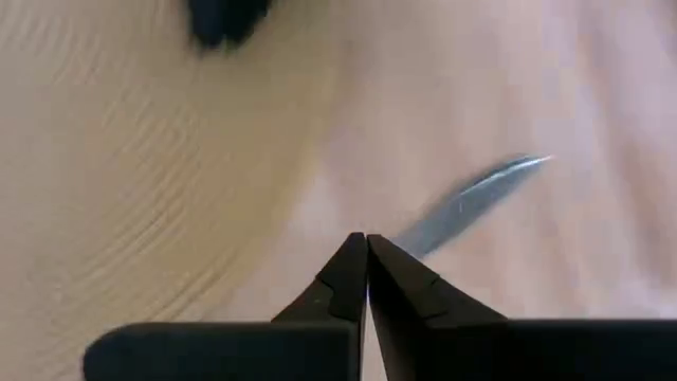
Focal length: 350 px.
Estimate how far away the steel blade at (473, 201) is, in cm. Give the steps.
Physical size ~ 2.3 cm
Edge pixels: (459, 183), (483, 213)
Size in pixels = sqrt((483 - 459)**2 + (213 - 183)**2) = 38 px
Depth = focal length * physical size / size in pixels = 350 * 2.3 / 38 = 21.2 cm
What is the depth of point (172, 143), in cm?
15.9
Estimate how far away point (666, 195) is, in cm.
25.1
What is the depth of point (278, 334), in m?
0.035
